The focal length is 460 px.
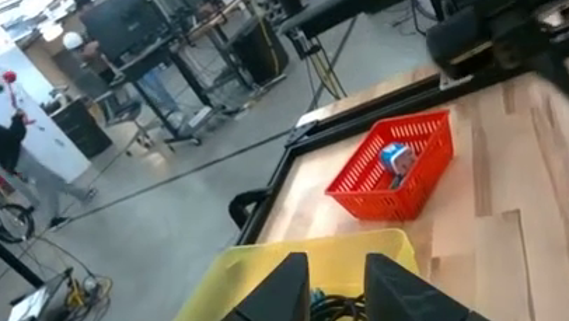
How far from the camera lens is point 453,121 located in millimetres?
630

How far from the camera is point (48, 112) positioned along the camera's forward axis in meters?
4.76

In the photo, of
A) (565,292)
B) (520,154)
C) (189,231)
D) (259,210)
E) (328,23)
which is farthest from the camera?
(189,231)

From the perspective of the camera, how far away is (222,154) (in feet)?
12.50

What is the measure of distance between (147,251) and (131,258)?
0.519ft

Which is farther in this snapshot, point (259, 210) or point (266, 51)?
point (266, 51)

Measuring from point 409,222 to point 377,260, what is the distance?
0.43 meters

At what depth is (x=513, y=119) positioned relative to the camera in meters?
0.55

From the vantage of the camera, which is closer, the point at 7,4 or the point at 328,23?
the point at 328,23

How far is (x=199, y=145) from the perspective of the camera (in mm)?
4373

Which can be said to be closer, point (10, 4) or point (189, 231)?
point (189, 231)

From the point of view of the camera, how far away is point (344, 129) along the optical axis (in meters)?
0.78

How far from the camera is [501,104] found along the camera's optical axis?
1.956 ft

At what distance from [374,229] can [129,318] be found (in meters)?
2.30

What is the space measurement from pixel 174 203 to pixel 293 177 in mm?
2925

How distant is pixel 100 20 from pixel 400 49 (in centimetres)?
262.4

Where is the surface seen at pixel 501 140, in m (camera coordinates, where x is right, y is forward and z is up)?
(0.258, 0.535, 0.023)

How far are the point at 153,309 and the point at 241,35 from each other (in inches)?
108.23

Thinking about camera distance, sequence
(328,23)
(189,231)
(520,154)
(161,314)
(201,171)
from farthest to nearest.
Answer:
1. (201,171)
2. (189,231)
3. (161,314)
4. (328,23)
5. (520,154)

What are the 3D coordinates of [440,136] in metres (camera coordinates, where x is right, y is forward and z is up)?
(0.189, 0.547, 0.028)

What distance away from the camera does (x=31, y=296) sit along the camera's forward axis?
3.17m

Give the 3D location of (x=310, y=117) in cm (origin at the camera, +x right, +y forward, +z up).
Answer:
(5.3, 93.7, 8.7)

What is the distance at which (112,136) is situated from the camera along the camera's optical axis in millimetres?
4772
